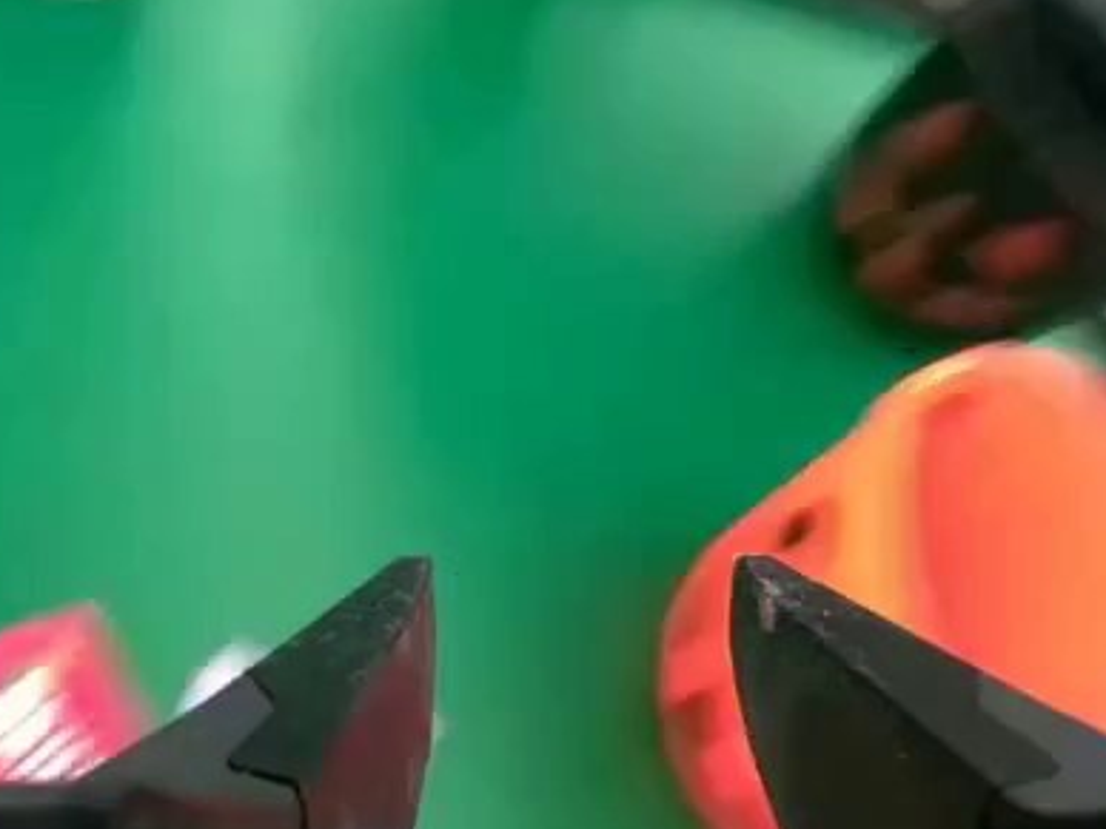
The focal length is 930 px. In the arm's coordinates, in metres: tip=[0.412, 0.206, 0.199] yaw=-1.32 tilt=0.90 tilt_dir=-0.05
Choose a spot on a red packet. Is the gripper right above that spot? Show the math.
Red packet: pixel (21, 710)
Where the gripper would land: (299, 804)
Error right in the image ≈ -0.079 m
Error up in the image ≈ 0.017 m
Image right, in the arm's axes = (cos(yaw), sin(yaw)) = (cos(-1.32), sin(-1.32)) = (0.248, -0.969)
Image up, in the arm's axes = (-sin(yaw), cos(yaw)) = (0.969, 0.248)
Move = error right * image right + error up * image up = -0.079 * (0.248, -0.969) + 0.017 * (0.969, 0.248) = (-0.003, 0.081) m
Target = tip + move = (0.412, 0.206) + (-0.003, 0.081) = (0.409, 0.287) m
Distance to move = sqrt((-0.003)^2 + 0.081^2) = 0.081 m
Lined up (within 0.02 m)? 0.081 >= 0.02, so no
